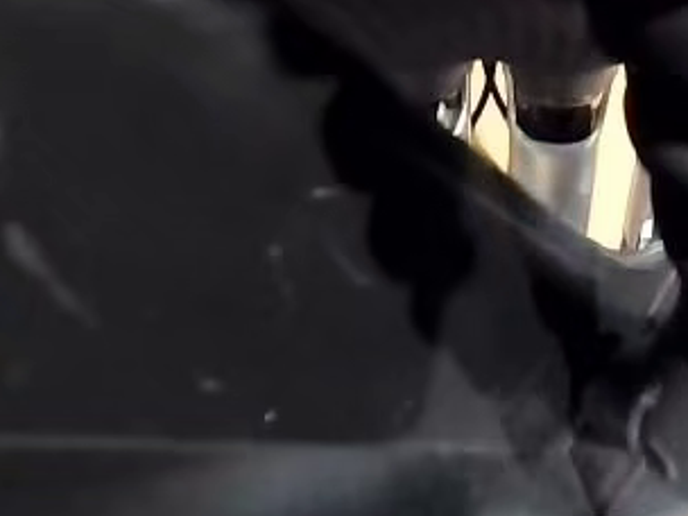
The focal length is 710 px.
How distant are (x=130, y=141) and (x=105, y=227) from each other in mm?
11

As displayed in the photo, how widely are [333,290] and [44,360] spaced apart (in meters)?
0.040

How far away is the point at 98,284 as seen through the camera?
0.090 metres

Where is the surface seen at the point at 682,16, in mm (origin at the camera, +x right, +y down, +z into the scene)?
(32, -23, 69)

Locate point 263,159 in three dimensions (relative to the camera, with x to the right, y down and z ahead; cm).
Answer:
(-1.0, -1.3, 10.6)

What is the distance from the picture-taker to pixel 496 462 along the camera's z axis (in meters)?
0.122

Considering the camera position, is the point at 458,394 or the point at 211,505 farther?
the point at 458,394

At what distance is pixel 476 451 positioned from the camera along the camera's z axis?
0.121 metres

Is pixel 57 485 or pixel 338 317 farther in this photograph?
pixel 338 317

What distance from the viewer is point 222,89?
104 mm

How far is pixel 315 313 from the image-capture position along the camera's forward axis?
0.353ft

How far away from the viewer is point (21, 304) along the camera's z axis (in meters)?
0.085

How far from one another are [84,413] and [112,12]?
47 millimetres

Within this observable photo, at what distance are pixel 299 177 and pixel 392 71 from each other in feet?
0.070

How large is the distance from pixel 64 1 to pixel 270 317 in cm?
4.2

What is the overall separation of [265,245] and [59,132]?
0.027m

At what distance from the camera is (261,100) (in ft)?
0.351

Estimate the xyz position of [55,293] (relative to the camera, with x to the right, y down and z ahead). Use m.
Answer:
(-0.031, 0.005, 0.087)

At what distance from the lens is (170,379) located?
9.4 centimetres

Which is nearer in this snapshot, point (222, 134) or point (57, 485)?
point (57, 485)

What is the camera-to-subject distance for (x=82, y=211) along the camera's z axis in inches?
3.57
